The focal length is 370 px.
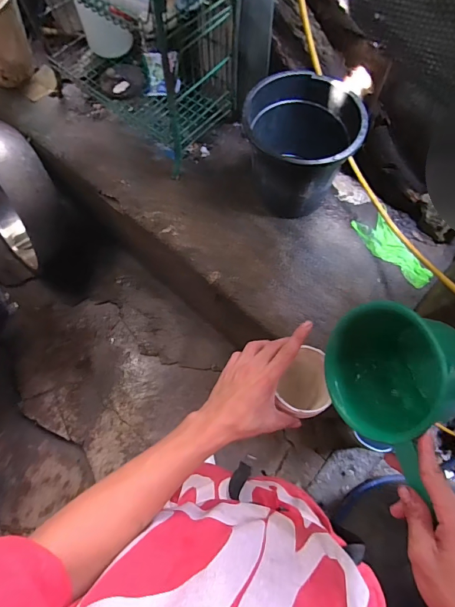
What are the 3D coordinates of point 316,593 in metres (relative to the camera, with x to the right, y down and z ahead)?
(0.080, 0.261, 0.333)

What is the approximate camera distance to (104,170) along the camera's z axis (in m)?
1.20

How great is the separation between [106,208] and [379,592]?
137.4 centimetres

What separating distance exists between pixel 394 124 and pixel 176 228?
0.66m

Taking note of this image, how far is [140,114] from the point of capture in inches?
46.36

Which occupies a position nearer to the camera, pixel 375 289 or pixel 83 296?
pixel 375 289

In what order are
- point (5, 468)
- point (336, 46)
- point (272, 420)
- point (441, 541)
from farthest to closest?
point (5, 468) > point (336, 46) > point (272, 420) > point (441, 541)

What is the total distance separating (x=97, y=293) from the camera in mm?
1575

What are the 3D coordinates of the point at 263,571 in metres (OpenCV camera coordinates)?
(0.033, 0.240, 0.332)

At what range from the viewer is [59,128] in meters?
1.28

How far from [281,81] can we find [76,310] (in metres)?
1.14

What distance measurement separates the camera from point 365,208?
1.11 metres

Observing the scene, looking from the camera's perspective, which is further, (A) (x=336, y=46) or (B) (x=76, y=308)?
(B) (x=76, y=308)

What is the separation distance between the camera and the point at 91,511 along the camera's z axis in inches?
13.72

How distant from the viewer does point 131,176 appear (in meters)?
1.20

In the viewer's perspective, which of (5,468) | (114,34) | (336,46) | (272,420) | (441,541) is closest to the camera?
(441,541)

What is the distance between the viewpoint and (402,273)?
1035 millimetres

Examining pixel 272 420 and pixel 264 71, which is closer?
pixel 272 420

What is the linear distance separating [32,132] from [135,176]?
43.8 centimetres

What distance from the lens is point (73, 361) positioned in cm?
147.4

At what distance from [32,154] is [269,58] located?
831 millimetres

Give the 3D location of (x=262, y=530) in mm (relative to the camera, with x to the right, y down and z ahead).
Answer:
(37, 239, 389)

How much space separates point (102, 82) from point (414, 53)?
0.94m
